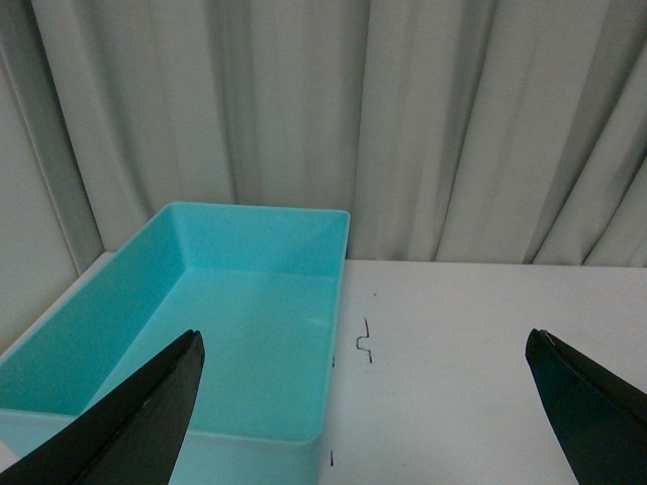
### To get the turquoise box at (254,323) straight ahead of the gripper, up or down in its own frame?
down

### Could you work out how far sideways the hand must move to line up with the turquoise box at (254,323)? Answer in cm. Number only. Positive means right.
-9.1

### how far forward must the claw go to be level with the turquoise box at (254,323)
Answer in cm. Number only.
29.5

